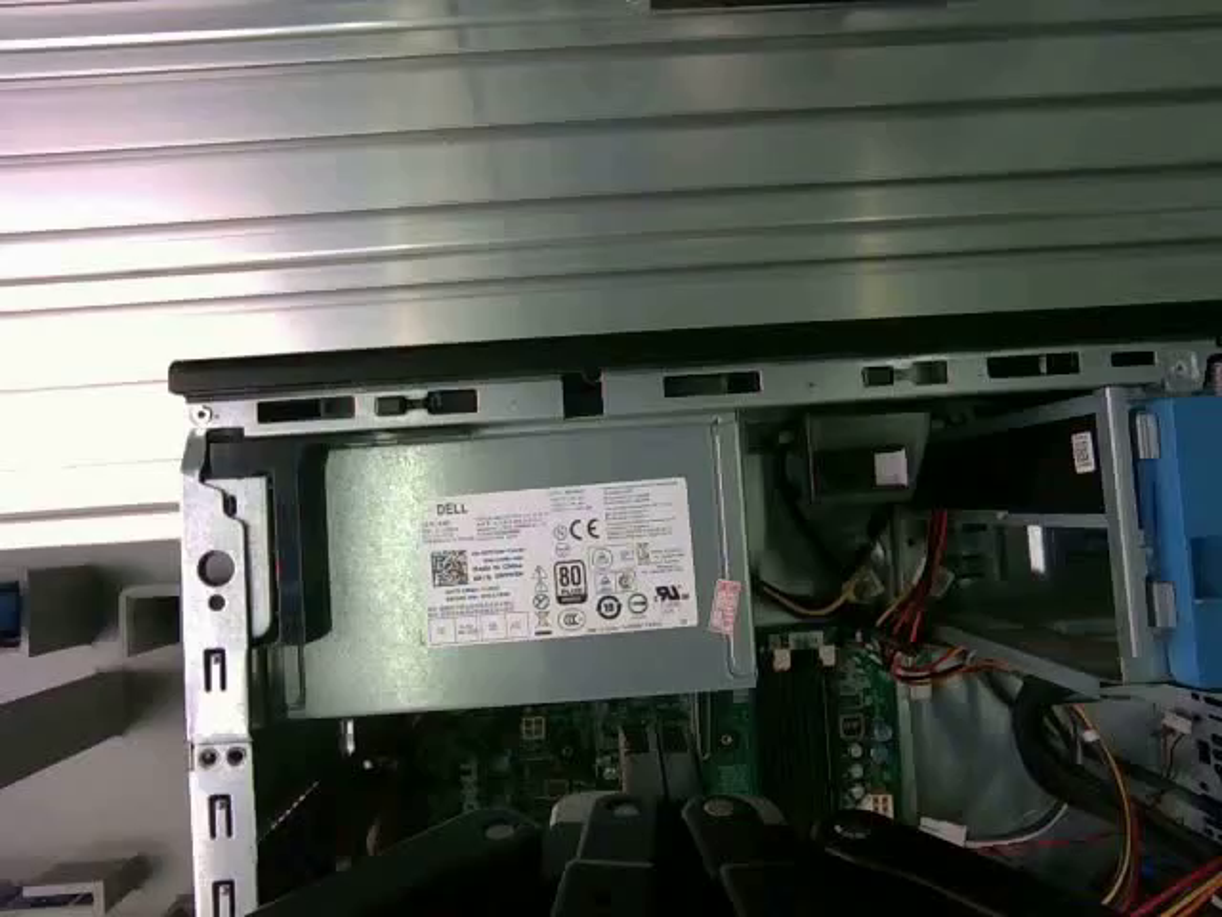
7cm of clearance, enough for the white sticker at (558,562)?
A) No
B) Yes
B
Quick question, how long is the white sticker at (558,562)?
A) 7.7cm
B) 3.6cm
A
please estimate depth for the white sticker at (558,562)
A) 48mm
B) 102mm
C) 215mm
C
